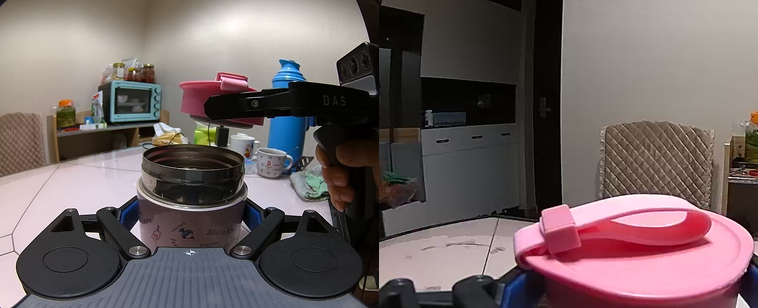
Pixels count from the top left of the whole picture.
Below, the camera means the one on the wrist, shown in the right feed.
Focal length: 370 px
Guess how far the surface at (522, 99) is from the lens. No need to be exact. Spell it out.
Eleven feet.
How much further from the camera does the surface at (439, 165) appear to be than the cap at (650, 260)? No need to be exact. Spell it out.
Eight feet.
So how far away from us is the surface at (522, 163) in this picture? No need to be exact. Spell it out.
Eleven feet.
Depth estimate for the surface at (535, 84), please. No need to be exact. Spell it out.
Eleven feet.
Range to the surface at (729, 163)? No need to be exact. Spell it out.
Three feet.
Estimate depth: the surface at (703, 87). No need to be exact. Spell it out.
Four feet.
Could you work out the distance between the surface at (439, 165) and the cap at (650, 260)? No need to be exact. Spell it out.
Eight feet.
